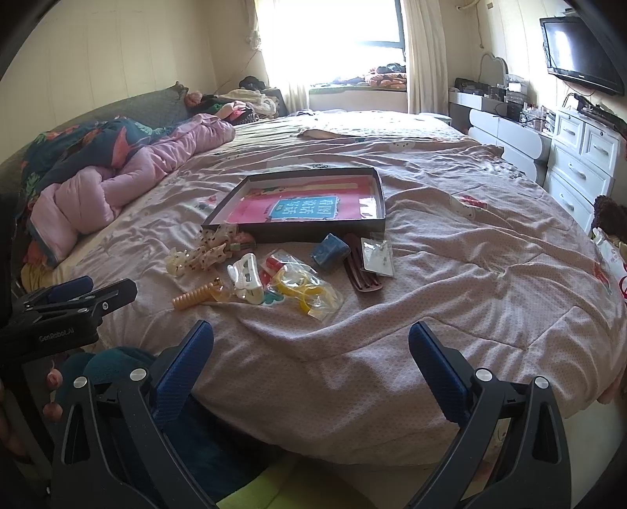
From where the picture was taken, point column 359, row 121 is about 119.5 centimeters away.
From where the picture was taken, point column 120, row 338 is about 25.4 centimeters away.
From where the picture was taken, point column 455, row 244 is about 29.3 centimeters away.
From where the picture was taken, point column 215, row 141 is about 115.0 centimeters away.
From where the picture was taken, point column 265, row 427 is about 19.1 centimeters away.
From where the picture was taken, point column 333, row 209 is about 43.1 centimeters away.
